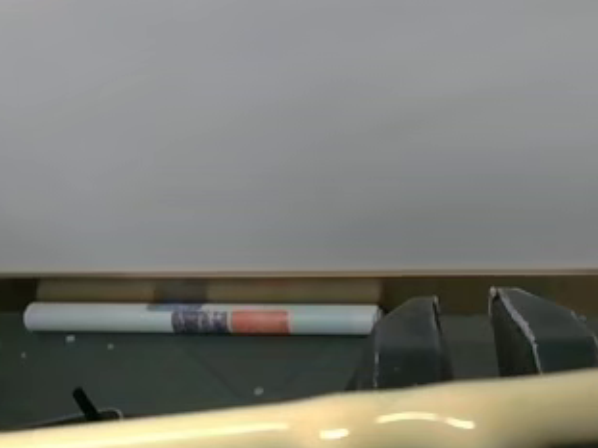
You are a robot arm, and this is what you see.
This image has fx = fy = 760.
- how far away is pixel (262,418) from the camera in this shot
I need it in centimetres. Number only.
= 6.2
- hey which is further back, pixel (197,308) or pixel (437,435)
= pixel (197,308)
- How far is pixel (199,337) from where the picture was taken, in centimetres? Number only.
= 119.7
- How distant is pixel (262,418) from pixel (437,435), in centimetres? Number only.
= 1.4
